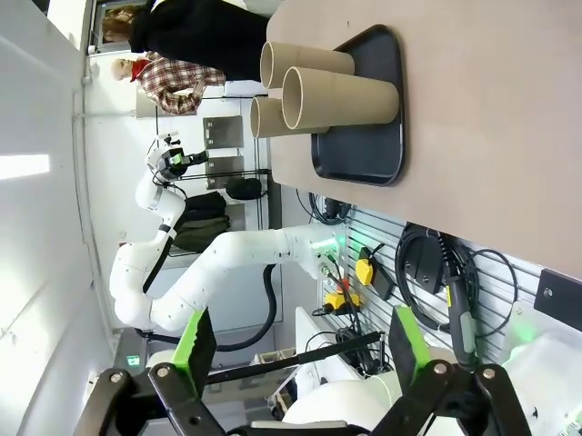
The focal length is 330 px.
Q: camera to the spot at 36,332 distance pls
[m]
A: 1.962 meters
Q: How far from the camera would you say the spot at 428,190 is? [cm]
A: 41.8 centimeters
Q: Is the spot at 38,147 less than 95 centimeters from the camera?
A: no
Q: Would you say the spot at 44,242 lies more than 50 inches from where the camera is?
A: yes
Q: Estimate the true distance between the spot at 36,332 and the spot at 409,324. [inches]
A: 114.9 inches
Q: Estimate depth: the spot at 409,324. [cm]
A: 12.0 centimeters
